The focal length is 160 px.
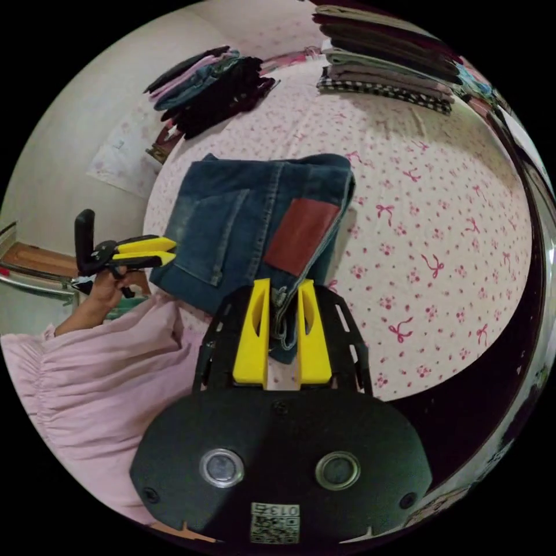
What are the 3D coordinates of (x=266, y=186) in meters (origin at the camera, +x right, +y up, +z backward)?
(-0.015, 0.141, -0.214)

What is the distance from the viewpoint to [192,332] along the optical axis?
0.298 metres

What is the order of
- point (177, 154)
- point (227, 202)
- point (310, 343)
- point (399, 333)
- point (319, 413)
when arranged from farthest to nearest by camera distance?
point (177, 154) > point (227, 202) > point (399, 333) > point (310, 343) > point (319, 413)

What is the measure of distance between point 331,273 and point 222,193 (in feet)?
0.776

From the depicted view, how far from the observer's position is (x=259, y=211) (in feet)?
0.710

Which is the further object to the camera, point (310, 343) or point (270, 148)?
point (270, 148)

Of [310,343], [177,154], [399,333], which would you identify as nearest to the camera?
[310,343]

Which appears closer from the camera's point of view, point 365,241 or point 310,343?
point 310,343

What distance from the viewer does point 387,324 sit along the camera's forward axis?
16.9 centimetres

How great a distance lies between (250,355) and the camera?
6.8 centimetres

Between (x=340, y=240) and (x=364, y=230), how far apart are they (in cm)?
3.6

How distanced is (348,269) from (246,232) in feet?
0.488

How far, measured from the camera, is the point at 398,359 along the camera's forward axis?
0.511 feet

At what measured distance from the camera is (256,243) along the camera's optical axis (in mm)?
213

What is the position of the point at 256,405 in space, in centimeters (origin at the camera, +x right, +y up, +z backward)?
(-0.7, -4.1, -4.5)

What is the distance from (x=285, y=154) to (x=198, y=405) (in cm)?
37.6

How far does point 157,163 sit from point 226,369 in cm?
222.1

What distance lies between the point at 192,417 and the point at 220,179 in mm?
332

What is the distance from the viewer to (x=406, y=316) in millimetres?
160

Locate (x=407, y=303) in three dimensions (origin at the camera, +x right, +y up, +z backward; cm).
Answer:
(16.3, -2.5, -16.1)

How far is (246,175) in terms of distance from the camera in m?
0.230

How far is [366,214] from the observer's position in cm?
19.5

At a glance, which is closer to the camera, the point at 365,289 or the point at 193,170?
the point at 365,289
